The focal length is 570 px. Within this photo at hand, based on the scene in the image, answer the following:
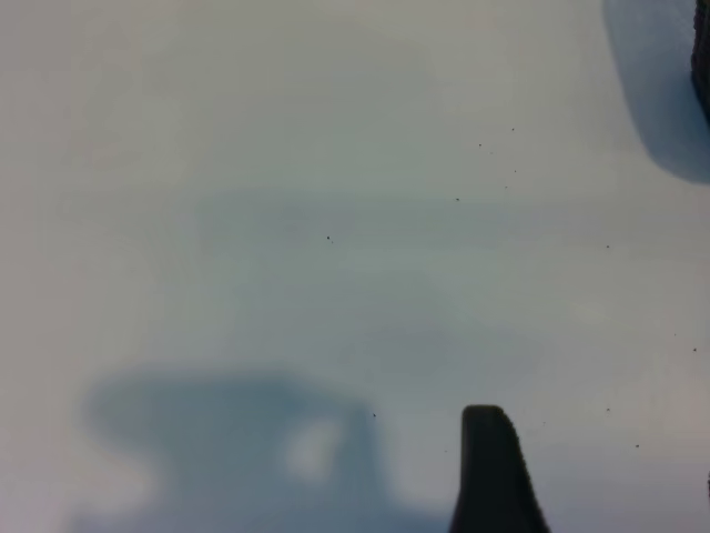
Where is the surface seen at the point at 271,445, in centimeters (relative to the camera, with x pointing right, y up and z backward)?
(-4.8, -10.2, -30.2)

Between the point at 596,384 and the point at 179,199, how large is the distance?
0.28m

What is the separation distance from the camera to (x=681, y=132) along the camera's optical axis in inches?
16.21

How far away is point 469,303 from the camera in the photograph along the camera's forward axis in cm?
34.4

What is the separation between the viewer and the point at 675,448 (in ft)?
1.00

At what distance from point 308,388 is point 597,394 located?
15.9 centimetres

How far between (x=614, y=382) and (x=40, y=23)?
1.590 ft

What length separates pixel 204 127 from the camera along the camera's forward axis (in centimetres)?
40.7

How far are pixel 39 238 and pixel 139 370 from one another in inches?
4.53

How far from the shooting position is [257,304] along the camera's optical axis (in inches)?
13.44

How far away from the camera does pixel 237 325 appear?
0.34 meters

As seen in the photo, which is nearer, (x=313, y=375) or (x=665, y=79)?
(x=313, y=375)

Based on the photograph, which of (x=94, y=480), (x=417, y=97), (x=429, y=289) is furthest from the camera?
(x=417, y=97)

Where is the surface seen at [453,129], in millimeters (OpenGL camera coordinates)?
(65, 87, -409)

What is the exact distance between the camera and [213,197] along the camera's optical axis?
0.38m

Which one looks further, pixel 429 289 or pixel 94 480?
pixel 429 289

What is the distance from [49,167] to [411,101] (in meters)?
0.25

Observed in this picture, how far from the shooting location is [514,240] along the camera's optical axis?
366mm

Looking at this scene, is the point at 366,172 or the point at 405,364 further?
the point at 366,172

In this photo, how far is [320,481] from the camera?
0.964 ft

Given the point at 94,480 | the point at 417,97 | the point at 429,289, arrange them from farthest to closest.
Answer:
the point at 417,97
the point at 429,289
the point at 94,480

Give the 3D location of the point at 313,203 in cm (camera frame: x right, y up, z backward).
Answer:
(-3.2, 3.2, -37.7)

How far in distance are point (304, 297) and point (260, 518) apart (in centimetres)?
12.1
